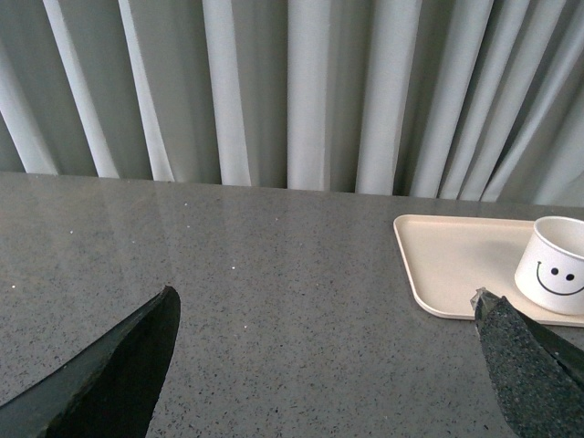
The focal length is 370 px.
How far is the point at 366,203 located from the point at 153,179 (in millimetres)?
421

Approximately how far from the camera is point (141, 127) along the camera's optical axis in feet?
2.237

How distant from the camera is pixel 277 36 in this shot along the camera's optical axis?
1.907 feet

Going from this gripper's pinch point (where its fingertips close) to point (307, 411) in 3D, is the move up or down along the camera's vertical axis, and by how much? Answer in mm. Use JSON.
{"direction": "down", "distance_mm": 143}

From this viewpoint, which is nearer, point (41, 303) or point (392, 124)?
point (41, 303)

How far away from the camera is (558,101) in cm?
56.7

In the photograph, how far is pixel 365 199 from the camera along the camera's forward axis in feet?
2.186

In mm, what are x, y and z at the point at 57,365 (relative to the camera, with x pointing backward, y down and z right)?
(-355, 139, -230)

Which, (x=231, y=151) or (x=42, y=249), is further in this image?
(x=231, y=151)

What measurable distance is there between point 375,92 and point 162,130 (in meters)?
0.369

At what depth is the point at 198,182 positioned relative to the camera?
0.738m

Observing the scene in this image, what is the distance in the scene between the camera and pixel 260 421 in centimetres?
31.0

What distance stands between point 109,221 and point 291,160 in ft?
1.073

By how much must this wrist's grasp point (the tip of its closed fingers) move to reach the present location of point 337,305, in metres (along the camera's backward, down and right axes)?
(-0.329, 0.074, 0.046)

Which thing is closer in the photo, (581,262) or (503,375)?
(503,375)

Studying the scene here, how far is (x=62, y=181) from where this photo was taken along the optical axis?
719 millimetres

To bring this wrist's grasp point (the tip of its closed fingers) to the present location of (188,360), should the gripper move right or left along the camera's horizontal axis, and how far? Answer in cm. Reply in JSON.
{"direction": "left", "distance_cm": 11.1}

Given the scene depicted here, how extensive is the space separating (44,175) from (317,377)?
0.703 m

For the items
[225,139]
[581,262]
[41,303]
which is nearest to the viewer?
[581,262]

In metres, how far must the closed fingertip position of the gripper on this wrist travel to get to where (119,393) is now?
0.054

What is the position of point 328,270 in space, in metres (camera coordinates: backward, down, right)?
(-0.487, 0.061, 0.049)

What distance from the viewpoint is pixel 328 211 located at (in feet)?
2.057

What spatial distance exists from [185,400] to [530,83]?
0.618 metres

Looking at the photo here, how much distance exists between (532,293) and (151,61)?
630 mm

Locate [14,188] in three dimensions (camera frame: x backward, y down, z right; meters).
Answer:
(-0.690, -0.069, -0.530)

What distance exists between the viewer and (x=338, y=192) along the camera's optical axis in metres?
0.688

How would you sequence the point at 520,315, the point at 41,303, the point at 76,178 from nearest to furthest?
the point at 520,315
the point at 41,303
the point at 76,178
